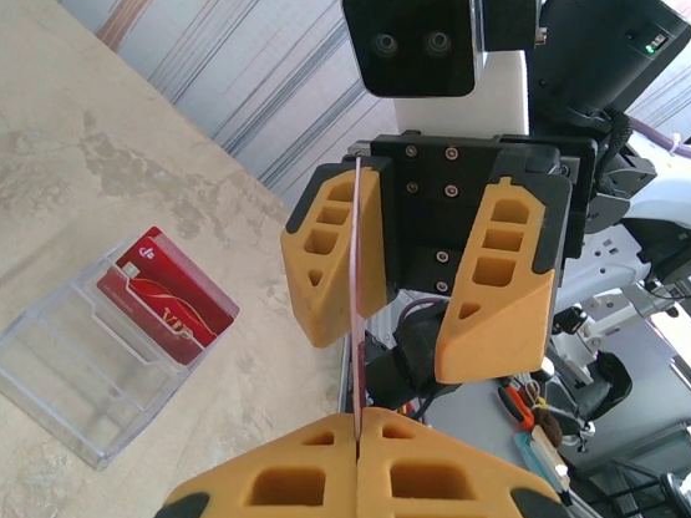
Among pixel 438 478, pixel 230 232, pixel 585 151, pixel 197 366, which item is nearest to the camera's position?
pixel 438 478

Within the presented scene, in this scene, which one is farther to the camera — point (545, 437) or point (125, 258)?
point (545, 437)

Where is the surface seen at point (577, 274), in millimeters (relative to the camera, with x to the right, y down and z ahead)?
(229, 15, 476)

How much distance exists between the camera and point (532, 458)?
0.827 metres

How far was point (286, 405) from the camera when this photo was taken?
479 millimetres

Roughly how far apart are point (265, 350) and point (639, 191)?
1.191 ft

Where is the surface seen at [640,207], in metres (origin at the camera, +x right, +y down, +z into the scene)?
(0.223, -0.039, 0.360)

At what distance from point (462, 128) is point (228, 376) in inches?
13.36

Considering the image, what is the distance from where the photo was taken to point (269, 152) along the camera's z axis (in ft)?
2.486

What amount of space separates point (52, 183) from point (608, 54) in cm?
43.2

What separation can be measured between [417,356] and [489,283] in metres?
0.387

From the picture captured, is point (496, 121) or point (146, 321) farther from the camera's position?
point (146, 321)

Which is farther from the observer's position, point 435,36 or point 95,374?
point 95,374

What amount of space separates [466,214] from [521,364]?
70mm

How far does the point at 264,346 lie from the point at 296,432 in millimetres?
435

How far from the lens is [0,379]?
30.2 cm

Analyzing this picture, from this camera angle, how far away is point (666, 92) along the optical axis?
666mm

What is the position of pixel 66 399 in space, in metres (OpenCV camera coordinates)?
(-0.187, 0.094, 0.325)

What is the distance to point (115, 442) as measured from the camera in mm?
332

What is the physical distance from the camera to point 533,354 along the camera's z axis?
13.6cm

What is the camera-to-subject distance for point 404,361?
1.731ft

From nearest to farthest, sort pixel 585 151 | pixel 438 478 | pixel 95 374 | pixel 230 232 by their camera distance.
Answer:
pixel 438 478 → pixel 585 151 → pixel 95 374 → pixel 230 232

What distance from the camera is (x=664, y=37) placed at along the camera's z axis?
0.197 meters
